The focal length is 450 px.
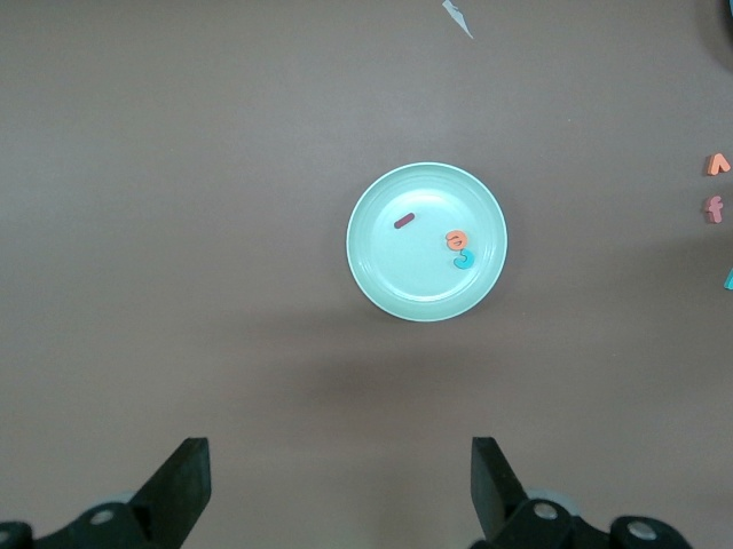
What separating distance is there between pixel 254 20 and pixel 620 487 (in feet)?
2.580

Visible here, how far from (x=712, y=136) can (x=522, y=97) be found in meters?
0.239

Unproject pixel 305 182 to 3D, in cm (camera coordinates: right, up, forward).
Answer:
(-8.3, 12.4, 56.5)

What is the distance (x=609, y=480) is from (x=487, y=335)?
0.275m

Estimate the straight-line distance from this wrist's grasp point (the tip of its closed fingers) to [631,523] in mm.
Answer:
96

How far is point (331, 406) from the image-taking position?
61.0 cm

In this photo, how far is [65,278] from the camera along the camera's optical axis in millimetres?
595

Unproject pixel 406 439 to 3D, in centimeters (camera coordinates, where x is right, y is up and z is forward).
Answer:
(5.0, -22.2, 61.4)

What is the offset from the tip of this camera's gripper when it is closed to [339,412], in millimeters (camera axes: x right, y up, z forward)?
(-32, -121, 447)

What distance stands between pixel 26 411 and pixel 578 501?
0.793 metres

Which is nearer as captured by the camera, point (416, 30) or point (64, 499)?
point (416, 30)

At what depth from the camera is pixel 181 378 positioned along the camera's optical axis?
611mm

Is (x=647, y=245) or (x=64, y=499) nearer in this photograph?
(x=647, y=245)

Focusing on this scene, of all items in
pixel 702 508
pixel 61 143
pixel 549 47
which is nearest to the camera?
pixel 549 47

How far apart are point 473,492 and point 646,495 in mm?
633

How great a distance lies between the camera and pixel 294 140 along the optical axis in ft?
1.829

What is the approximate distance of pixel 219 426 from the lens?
62.0cm

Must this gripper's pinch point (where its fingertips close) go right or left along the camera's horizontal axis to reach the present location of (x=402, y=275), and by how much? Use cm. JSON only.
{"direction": "right", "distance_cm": 5.2}

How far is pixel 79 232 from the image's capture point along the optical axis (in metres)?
0.585

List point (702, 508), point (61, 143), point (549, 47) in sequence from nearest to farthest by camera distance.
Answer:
point (549, 47) < point (61, 143) < point (702, 508)

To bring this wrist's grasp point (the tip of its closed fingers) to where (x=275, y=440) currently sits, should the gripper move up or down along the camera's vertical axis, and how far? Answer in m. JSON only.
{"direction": "down", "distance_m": 0.165}

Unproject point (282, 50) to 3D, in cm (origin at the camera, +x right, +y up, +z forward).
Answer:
(-10.8, 28.1, 54.2)

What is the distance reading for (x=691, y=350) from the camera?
1.911 ft

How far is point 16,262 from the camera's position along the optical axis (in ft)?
1.948

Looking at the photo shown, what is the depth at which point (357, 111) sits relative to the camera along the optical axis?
55.0 centimetres

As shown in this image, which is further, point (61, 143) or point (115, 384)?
point (115, 384)

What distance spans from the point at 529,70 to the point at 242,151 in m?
0.369
